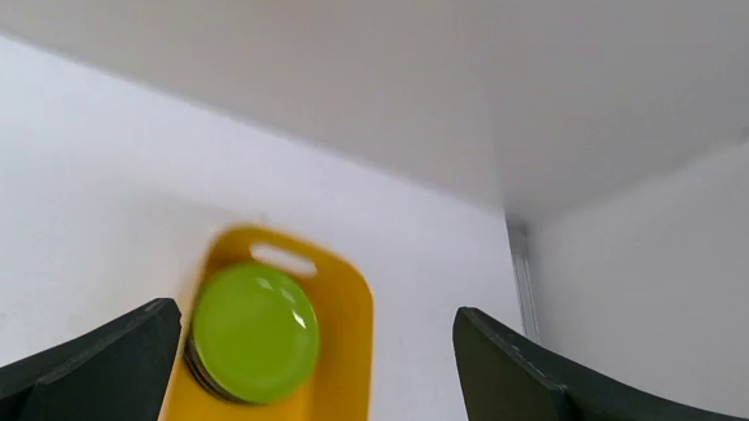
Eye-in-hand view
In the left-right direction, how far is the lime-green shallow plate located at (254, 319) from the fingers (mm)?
It's 83mm left.
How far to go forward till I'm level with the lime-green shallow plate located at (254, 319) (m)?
Roughly 0.219m ahead of the tips.
